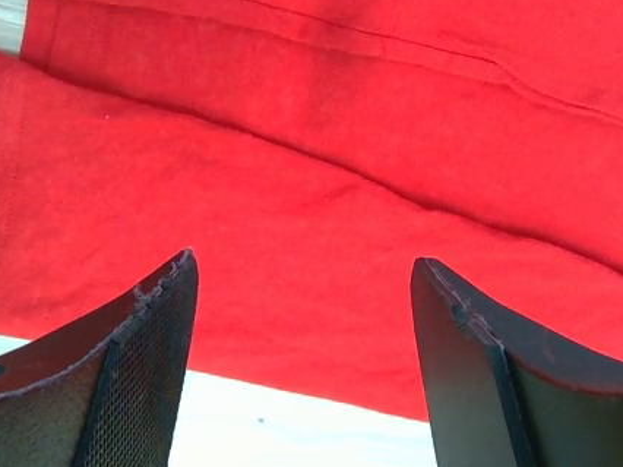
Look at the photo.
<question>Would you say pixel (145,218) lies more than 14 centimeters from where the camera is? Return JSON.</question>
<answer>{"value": true}</answer>
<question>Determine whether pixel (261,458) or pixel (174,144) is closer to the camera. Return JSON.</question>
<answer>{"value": "pixel (174,144)"}</answer>
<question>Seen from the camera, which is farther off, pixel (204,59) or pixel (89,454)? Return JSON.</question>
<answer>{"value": "pixel (204,59)"}</answer>
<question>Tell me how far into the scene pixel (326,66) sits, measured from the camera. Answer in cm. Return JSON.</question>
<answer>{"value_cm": 23.4}</answer>
